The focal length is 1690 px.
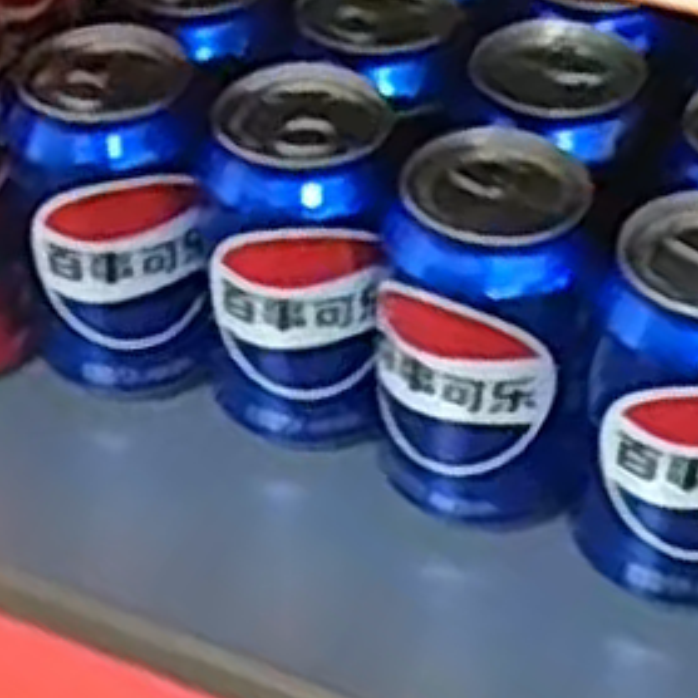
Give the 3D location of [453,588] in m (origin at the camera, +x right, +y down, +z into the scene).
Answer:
(0.034, 0.079, 0.563)

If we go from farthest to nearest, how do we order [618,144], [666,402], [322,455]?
[322,455] > [618,144] > [666,402]

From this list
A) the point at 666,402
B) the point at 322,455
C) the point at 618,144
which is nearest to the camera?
the point at 666,402

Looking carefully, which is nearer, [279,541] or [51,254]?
[51,254]

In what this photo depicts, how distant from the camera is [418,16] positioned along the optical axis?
0.552 metres

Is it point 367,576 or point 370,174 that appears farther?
point 367,576

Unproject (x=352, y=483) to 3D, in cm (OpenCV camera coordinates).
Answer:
(0.1, 4.3, 55.3)

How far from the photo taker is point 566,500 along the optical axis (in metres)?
0.512

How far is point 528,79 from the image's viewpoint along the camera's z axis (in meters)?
0.521

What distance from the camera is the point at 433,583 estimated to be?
562mm

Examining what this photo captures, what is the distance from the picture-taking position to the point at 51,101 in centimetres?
50.9

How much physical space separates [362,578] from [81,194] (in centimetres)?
16.4

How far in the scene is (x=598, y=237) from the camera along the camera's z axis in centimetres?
46.2

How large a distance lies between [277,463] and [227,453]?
1.9cm

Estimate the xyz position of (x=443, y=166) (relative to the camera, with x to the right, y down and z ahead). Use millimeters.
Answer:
(27, -52, 482)

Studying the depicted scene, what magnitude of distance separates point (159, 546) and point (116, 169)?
0.505 ft

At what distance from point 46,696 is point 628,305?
26.2cm

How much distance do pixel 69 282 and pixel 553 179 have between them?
0.162 m

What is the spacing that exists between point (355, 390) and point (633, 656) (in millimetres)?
119

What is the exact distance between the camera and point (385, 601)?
1.910 feet

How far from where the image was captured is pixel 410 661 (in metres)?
0.594

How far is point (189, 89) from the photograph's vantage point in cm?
50.5

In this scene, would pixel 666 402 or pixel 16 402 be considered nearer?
pixel 666 402
